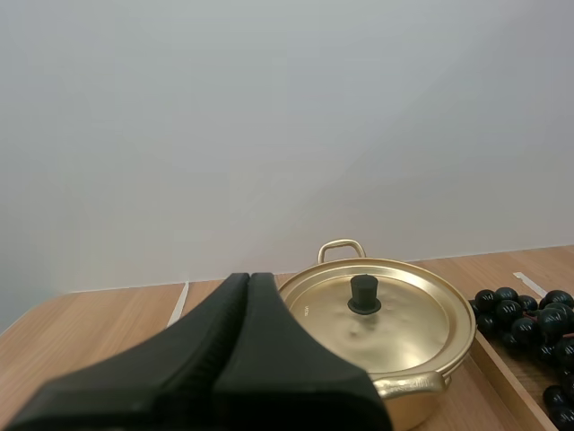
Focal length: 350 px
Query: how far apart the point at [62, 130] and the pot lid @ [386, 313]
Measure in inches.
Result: 17.5 in
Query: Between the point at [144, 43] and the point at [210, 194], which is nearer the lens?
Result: the point at [144, 43]
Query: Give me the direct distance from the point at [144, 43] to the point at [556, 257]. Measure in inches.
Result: 24.2 in
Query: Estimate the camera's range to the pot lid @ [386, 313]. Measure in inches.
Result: 11.3 in
